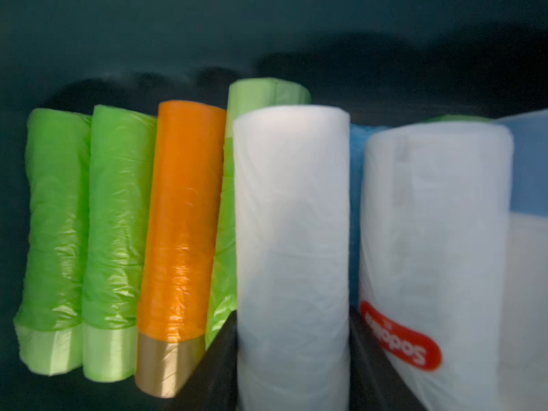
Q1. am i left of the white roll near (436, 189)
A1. yes

